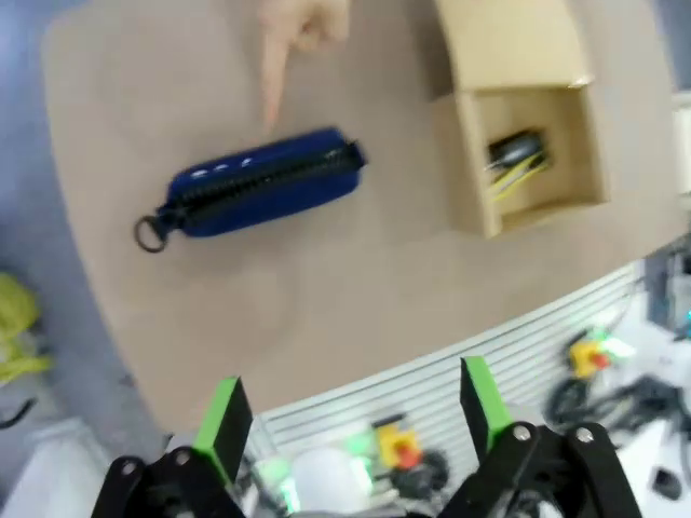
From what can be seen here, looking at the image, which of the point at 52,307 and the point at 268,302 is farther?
the point at 52,307

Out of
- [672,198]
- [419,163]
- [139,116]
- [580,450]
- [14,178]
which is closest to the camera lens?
[580,450]

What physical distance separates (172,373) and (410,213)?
15.28 inches

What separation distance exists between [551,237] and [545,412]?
1.726ft

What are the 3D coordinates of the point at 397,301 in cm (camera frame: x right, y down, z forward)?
(7.1, 5.1, 53.4)

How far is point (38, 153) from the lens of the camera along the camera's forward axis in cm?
115.5

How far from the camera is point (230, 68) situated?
417mm

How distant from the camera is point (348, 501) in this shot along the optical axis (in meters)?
0.57

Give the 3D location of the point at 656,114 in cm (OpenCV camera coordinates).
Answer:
(68.7, -33.1, 62.0)

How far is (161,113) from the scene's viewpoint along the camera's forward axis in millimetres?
406

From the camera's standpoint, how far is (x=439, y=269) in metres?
0.54

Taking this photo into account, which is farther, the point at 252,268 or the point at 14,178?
the point at 14,178

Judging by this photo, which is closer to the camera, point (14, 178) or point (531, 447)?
point (531, 447)

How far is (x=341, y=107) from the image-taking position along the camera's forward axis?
46.3 centimetres

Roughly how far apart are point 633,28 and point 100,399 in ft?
7.28

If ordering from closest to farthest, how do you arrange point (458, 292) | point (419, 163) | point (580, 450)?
point (580, 450), point (419, 163), point (458, 292)

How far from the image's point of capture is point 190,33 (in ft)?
1.29

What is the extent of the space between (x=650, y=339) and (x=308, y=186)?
2.855 ft

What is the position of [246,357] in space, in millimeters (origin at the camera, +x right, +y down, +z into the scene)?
(-132, 124, 497)

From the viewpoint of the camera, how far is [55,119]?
0.37m

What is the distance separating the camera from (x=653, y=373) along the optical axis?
70.2 cm

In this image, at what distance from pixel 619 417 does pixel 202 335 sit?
1161 mm

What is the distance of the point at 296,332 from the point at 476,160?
1.033ft
